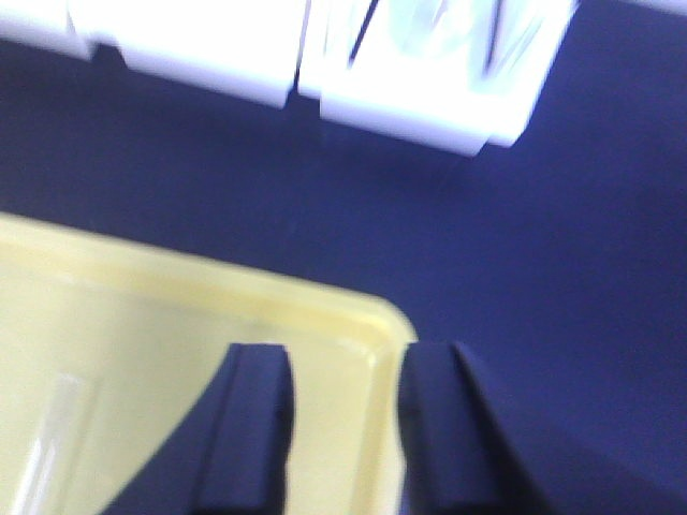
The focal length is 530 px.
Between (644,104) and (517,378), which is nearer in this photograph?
(517,378)

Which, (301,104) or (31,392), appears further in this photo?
(301,104)

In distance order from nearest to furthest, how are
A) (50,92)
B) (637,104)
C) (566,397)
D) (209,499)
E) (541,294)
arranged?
1. (209,499)
2. (566,397)
3. (541,294)
4. (50,92)
5. (637,104)

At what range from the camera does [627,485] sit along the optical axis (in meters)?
0.065

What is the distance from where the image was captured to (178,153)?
15.63 inches

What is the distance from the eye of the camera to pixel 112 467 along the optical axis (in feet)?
1.020

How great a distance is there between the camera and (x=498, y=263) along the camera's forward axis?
38.5 cm

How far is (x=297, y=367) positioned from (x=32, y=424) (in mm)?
158

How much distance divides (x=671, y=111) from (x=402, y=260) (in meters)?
0.276

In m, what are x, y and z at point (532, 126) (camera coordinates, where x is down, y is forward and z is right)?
(-0.095, 0.434, 0.154)

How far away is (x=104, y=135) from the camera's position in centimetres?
39.8

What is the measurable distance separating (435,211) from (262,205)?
0.128 m

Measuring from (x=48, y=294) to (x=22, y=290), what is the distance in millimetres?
18

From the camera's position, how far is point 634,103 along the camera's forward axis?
1.485ft

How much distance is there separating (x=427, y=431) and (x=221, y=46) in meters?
0.329

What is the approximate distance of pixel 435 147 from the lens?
16.47 inches

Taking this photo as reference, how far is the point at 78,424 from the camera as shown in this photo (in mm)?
318

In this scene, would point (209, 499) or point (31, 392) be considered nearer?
point (209, 499)

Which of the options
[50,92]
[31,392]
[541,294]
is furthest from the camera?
[50,92]

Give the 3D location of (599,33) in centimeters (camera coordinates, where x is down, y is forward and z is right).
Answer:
(-18.6, 47.7, 22.8)

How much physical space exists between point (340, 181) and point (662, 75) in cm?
30.5

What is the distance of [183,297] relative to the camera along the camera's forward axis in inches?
13.47

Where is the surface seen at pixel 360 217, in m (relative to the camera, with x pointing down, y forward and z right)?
(-0.018, 0.390, 0.012)
